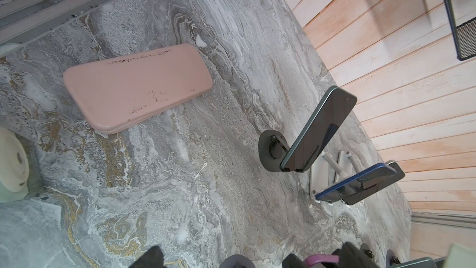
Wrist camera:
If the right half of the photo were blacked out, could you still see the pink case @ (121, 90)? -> yes
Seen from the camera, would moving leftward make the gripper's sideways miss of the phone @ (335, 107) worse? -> yes
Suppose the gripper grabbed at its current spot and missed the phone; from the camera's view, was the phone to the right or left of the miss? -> right
